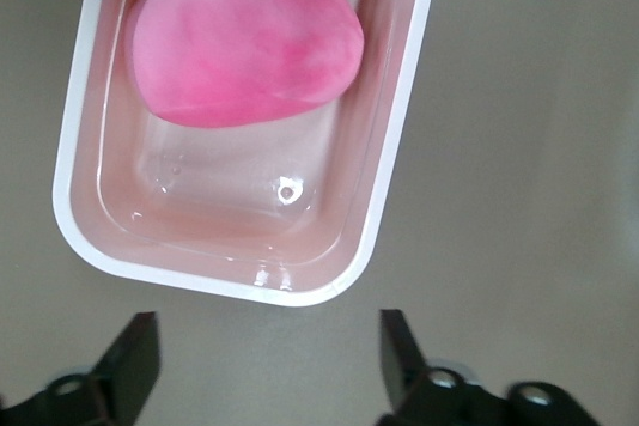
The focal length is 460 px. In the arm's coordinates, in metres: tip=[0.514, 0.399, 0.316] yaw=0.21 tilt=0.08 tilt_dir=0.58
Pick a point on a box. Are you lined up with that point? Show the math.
Box: at (261, 212)
Going straight down, the gripper lands at: (264, 190)
Gap right in the image ≈ -0.003 m
Gap up in the image ≈ -0.022 m
Image right, in the arm's axes = (cos(yaw), sin(yaw)) = (cos(0.21), sin(0.21)) = (0.978, 0.208)
Image up, in the arm's axes = (-sin(yaw), cos(yaw)) = (-0.208, 0.978)
Move = gap right × image right + gap up × image up = -0.003 × (0.978, 0.208) + (-0.022) × (-0.208, 0.978) = (0.002, -0.022) m
New position = tip + move = (0.514, 0.399) + (0.002, -0.022) = (0.516, 0.377) m
Distance to move = √(0.002² + (-0.022)²) = 0.022 m
Lined up (within 0.02 m)? 0.022 ≥ 0.02, so no
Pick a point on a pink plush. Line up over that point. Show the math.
Pink plush: at (244, 35)
Going straight down, the gripper lands at: (264, 190)
Gap right in the image ≈ -0.011 m
Gap up in the image ≈ 0.133 m
Image right, in the arm's axes = (cos(yaw), sin(yaw)) = (cos(0.21), sin(0.21)) = (0.978, 0.208)
Image up, in the arm's axes = (-sin(yaw), cos(yaw)) = (-0.208, 0.978)
Move = gap right × image right + gap up × image up = -0.011 × (0.978, 0.208) + 0.133 × (-0.208, 0.978) = (-0.038, 0.128) m
New position = tip + move = (0.514, 0.399) + (-0.038, 0.128) = (0.476, 0.527) m
Distance to move = √((-0.038)² + 0.128²) = 0.134 m
Lined up already (within 0.02 m)? 0.134 ≥ 0.02, so no
